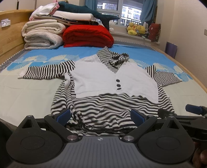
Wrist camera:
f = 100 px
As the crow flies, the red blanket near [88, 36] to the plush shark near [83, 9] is 17.8 inches.
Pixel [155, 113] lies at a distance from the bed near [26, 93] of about 23.1 inches.
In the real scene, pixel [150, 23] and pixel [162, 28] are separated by 20.0 inches, point to point.
